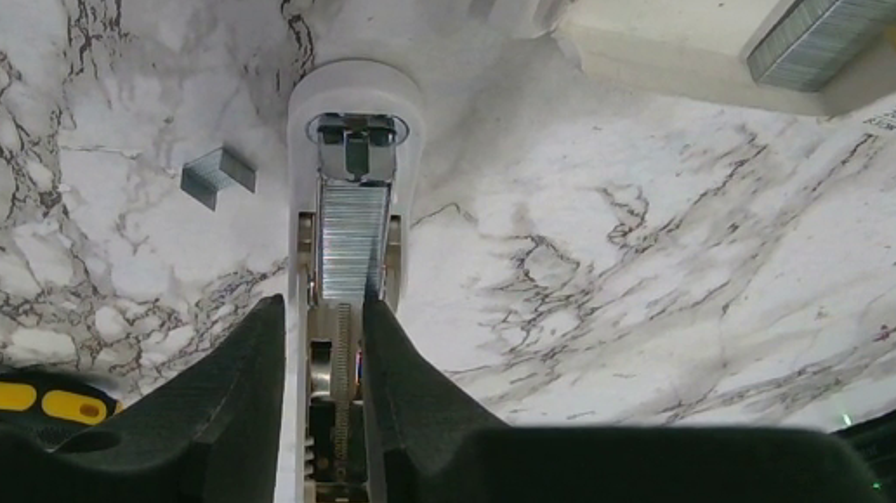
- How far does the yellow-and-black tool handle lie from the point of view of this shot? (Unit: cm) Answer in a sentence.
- That's 25 cm.
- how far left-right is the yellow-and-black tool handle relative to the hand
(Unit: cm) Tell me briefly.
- 11 cm to the left, roughly.
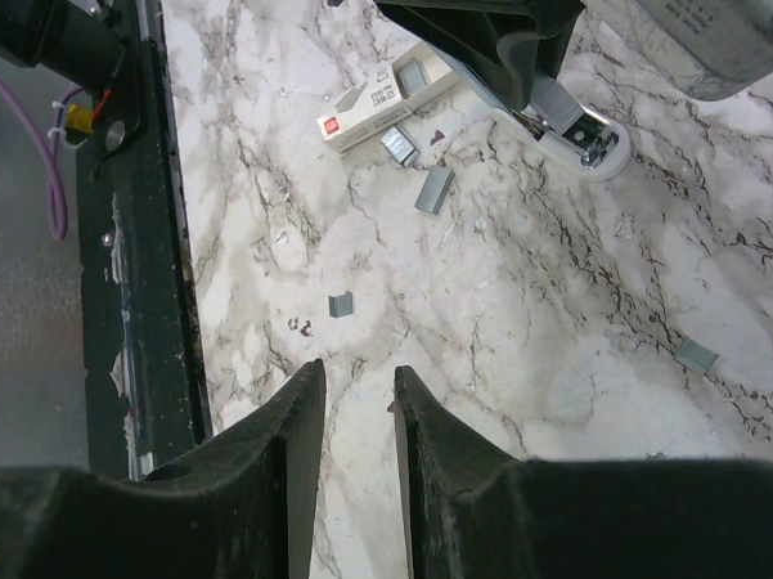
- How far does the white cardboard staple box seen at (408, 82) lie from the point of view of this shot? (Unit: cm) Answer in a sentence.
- That's 29 cm.
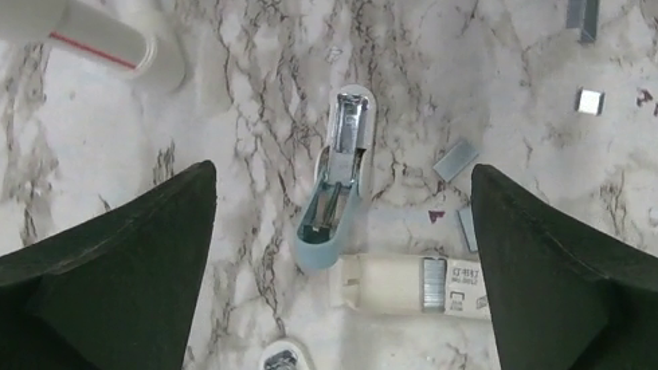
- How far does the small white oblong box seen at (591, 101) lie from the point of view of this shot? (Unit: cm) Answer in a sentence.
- That's 30 cm.
